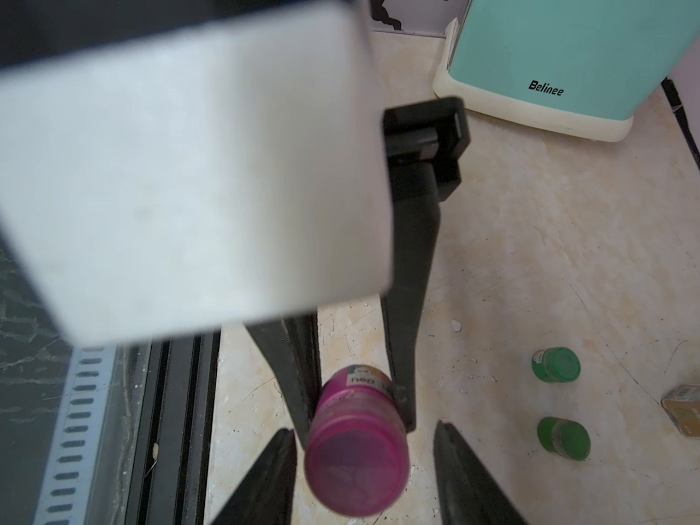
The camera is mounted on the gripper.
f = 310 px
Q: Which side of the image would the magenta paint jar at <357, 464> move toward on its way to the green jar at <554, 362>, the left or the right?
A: right
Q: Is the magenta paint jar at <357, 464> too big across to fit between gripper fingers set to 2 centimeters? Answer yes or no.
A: yes
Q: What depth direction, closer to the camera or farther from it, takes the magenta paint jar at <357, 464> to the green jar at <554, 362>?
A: farther
